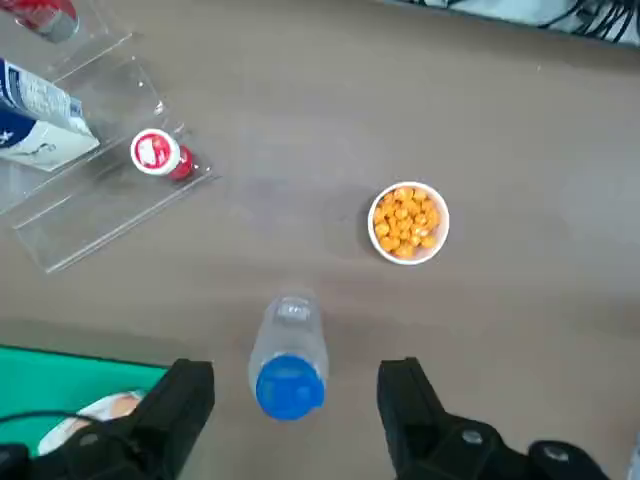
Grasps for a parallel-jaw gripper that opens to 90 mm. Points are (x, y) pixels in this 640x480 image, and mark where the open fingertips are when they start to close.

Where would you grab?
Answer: [[153, 182], [172, 128]]

